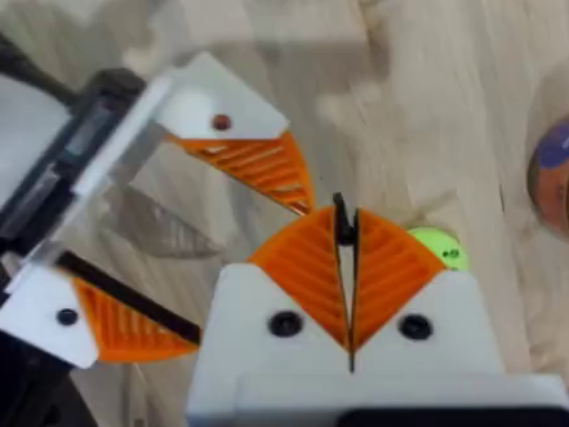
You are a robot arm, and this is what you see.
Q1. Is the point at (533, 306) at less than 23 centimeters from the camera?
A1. no

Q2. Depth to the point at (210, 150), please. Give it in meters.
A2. 0.240 meters

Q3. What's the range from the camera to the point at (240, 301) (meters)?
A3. 0.148 meters

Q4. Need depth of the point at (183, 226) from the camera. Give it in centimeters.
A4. 43.5 centimeters

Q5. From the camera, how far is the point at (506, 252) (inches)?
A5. 18.3 inches

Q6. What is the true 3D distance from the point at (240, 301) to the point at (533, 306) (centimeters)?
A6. 45.0 centimeters

